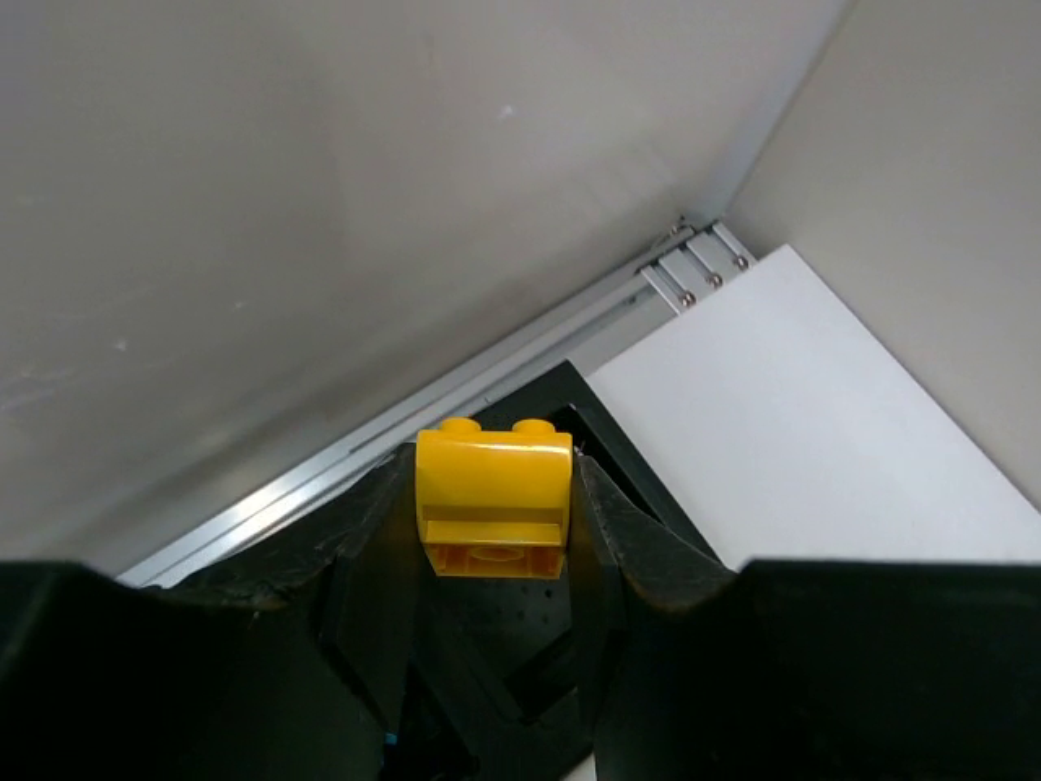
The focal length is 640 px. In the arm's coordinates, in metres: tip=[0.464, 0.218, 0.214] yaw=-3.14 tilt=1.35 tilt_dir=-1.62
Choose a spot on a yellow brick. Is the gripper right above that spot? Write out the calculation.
Yellow brick: at (492, 497)
Spot straight below the gripper: (494, 467)
Offset right in the picture ≈ -0.003 m
Offset up in the picture ≈ -0.011 m
Picture right, in the arm's axes = (cos(yaw), sin(yaw)) = (cos(-3.14), sin(-3.14)) = (-1.000, -0.002)
Picture up, in the arm's axes = (-sin(yaw), cos(yaw)) = (0.002, -1.000)
Move = offset right * picture right + offset up * picture up = -0.003 * (-1.000, -0.002) + (-0.011) * (0.002, -1.000) = (0.003, 0.011) m
New position = tip + move = (0.464, 0.218) + (0.003, 0.011) = (0.467, 0.229) m
Distance to move = sqrt(0.003^2 + 0.011^2) = 0.011 m
Lined up (within 0.02 m)? 0.011 < 0.02, so yes
